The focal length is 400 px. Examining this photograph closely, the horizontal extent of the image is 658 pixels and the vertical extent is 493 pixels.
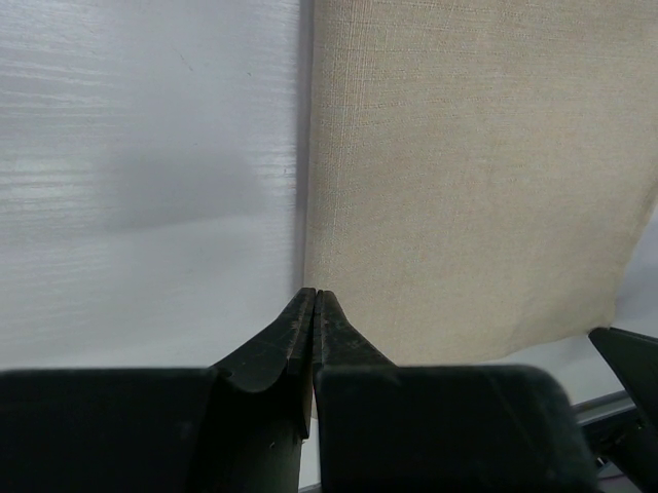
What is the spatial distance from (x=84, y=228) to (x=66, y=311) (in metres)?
0.04

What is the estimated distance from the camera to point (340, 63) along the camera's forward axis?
154 mm

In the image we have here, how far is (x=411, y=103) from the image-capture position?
0.567 ft

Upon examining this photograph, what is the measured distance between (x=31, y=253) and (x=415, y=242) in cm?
17.2

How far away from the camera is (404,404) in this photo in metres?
0.03

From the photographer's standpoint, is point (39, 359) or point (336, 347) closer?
point (336, 347)

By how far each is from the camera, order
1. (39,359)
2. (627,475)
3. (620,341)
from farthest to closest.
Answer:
(627,475) > (620,341) > (39,359)

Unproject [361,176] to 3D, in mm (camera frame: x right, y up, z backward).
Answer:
(13, 35, -183)

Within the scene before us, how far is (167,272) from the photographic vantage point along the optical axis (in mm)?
178

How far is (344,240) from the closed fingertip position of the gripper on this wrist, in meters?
0.05

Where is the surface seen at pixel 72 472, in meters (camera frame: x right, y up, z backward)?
(-0.019, -0.016, -0.030)

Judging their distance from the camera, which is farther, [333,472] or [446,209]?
[446,209]

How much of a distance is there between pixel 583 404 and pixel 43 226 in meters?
0.49

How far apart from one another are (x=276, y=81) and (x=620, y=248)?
27.6 cm

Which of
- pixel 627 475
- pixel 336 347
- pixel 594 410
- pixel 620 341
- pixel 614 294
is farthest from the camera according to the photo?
pixel 627 475

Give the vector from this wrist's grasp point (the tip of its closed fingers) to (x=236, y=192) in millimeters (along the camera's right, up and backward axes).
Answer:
(-34, 41, -21)

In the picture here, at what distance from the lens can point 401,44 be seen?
0.520 ft

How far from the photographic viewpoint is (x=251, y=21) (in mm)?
140

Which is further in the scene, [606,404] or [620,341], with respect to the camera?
[606,404]

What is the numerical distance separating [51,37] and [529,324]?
0.31 meters

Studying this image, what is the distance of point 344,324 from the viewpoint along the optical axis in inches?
4.19

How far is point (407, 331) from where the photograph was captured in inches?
9.81

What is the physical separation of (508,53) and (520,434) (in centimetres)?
18.9

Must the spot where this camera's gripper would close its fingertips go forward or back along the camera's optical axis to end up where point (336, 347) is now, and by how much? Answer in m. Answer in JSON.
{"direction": "back", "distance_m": 0.060}

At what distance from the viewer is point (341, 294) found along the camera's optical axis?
21.4 cm

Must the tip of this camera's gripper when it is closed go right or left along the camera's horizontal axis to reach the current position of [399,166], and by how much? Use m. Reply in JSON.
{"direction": "right", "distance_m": 0.037}

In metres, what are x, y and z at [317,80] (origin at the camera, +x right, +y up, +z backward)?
(-0.006, 0.067, -0.155)
